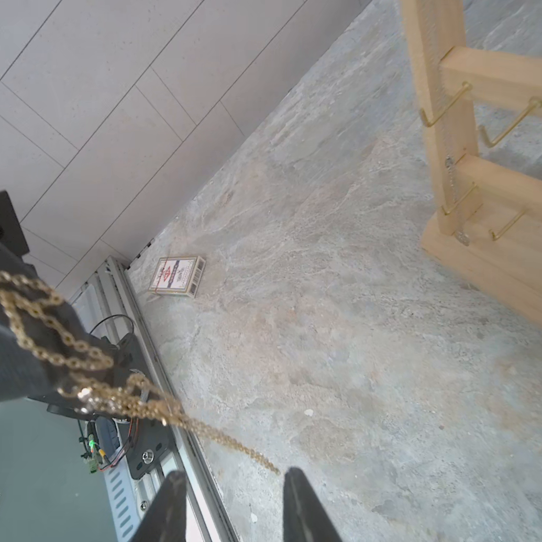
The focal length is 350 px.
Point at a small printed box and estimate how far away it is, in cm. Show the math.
Location: (178, 275)
Opposite edges: (175, 296), (178, 256)
Apparent span = sqrt((178 - 175)^2 + (296 - 256)^2) = 40 px
Actual span: about 6.3 cm
Distance = focal length * actual span / apparent span = 350 * 6.3 / 40 = 55.1 cm
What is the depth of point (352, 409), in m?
0.343
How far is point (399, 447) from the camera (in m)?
0.308
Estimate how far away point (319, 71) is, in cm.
59.8
